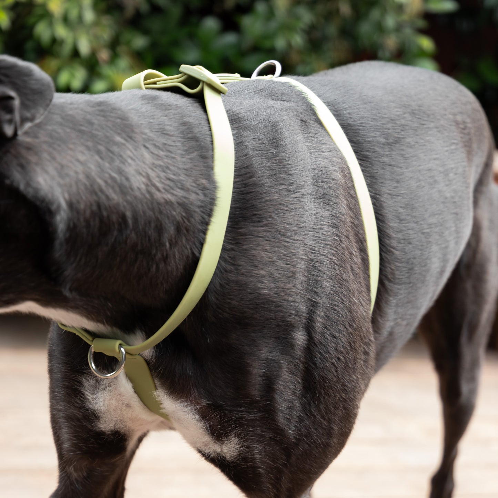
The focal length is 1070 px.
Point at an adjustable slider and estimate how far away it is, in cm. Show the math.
Location: (203, 77)
Endpoints: (181, 64), (227, 90)
Apparent size = √((227 − 181)² + (90 − 64)²) = 53 px
Physical size ≈ 4.4 cm
Depth = focal length × physical size / apparent size = 1070 × 4.4 / 53 = 88.8 cm
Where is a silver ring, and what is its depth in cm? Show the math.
Location: (111, 373)
Endpoints: (88, 364), (124, 363)
Apparent size = √((124 − 88)² + (364 − 363)²) = 36 px
Physical size ≈ 3.0 cm
Depth = focal length × physical size / apparent size = 1070 × 3.0 / 36 = 89.2 cm
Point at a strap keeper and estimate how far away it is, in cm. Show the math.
Location: (108, 346)
Endpoints: (91, 343), (125, 346)
Apparent size = √((125 − 91)² + (346 − 343)²) = 34 px
Physical size ≈ 2.8 cm
Depth = focal length × physical size / apparent size = 1070 × 2.8 / 34 = 88.1 cm
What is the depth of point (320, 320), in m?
0.90
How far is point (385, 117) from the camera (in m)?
1.10
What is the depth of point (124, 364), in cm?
89.6
